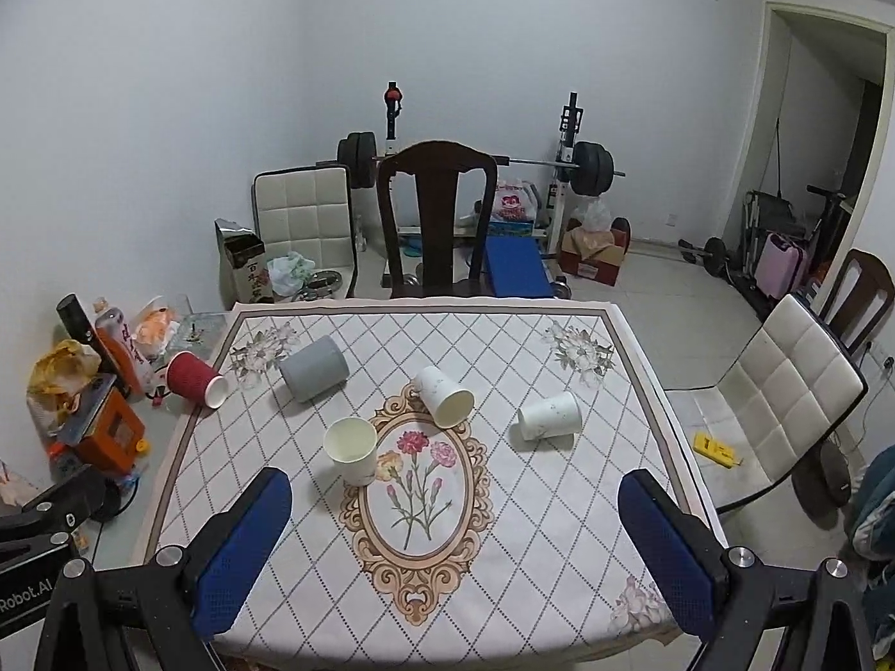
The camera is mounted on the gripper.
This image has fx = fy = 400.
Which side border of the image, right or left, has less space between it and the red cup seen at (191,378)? left
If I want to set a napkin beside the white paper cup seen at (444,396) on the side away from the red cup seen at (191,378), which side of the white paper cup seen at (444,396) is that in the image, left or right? right
